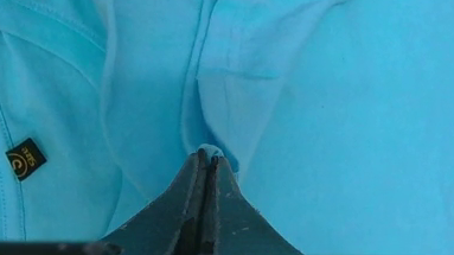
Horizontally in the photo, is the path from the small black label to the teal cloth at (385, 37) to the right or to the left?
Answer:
right
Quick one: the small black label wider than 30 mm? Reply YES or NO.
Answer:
NO
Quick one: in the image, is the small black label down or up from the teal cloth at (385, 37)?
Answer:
down
